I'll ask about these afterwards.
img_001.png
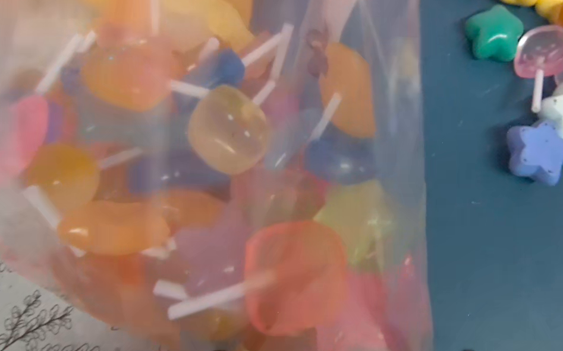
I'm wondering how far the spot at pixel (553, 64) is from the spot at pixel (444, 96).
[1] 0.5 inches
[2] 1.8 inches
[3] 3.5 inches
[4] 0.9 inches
[2]
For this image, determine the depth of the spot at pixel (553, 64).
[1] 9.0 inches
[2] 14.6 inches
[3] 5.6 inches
[3]
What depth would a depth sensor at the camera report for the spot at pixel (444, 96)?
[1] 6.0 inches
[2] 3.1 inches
[1]
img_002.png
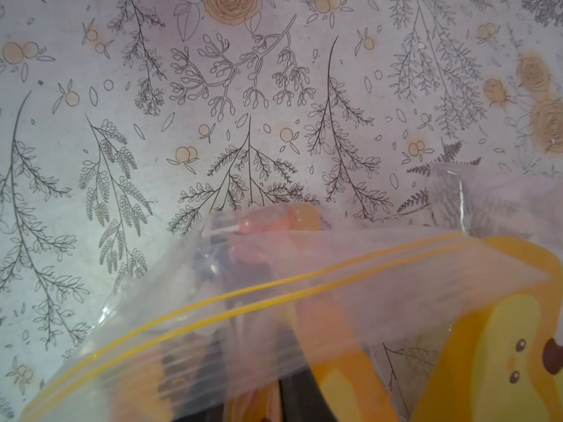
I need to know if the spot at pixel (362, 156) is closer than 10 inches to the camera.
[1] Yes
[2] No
[1]
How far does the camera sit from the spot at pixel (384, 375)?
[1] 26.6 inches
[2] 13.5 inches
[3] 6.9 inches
[3]
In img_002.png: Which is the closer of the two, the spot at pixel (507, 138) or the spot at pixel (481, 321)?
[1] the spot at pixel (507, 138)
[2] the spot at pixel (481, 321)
[2]
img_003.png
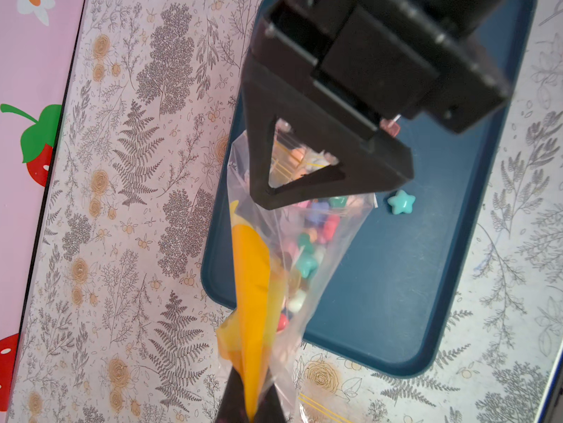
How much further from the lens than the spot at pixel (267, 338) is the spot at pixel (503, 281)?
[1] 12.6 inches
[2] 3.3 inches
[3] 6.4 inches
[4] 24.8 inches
[3]
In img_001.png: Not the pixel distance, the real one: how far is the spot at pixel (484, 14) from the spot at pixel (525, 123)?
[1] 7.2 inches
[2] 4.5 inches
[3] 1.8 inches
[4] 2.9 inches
[3]
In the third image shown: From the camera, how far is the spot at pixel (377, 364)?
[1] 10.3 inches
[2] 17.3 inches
[1]
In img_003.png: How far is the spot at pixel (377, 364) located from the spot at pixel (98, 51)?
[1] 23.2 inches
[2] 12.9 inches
[1]
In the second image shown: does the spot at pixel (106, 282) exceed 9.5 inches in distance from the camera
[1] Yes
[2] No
[2]
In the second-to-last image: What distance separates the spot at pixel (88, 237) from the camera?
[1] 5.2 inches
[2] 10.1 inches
[1]
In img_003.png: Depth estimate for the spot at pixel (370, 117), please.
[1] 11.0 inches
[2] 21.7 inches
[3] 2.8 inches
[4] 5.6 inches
[3]
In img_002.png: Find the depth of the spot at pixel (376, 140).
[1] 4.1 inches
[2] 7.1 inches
[2]
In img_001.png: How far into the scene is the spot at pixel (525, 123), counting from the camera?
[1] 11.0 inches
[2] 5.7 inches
[2]
